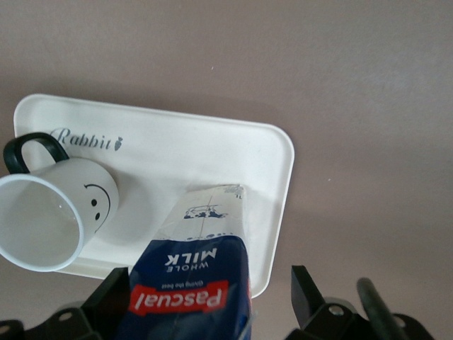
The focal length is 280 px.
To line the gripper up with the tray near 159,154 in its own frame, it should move 0.06m left and 0.06m up.
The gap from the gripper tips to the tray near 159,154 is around 0.17m.
